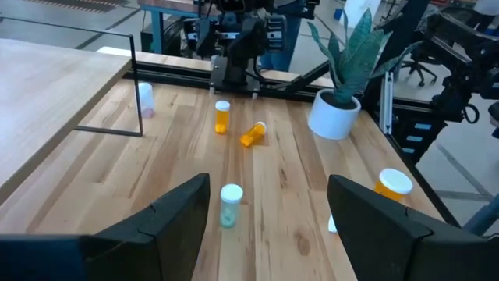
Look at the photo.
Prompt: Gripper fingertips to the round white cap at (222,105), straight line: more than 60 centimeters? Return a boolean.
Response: False

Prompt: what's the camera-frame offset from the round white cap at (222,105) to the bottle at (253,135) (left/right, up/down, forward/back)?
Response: Right by 5.9 centimeters, then down by 5.6 centimeters, then forward by 1.8 centimeters.

